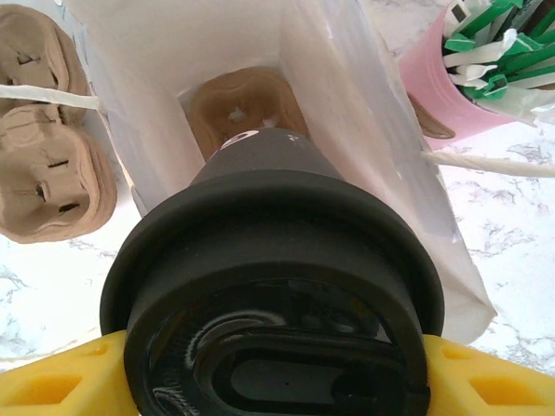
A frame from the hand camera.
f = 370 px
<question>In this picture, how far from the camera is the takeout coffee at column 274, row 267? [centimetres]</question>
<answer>Approximately 6.7 cm.</answer>
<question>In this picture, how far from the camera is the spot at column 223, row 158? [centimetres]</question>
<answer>Approximately 12.5 cm.</answer>
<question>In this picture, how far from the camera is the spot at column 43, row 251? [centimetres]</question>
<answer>Approximately 40.6 cm.</answer>
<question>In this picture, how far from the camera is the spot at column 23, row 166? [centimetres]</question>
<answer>Approximately 35.8 cm.</answer>
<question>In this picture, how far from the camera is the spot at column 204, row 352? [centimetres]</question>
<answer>Approximately 7.6 cm.</answer>
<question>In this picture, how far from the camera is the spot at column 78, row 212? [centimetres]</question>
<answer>Approximately 35.1 cm.</answer>
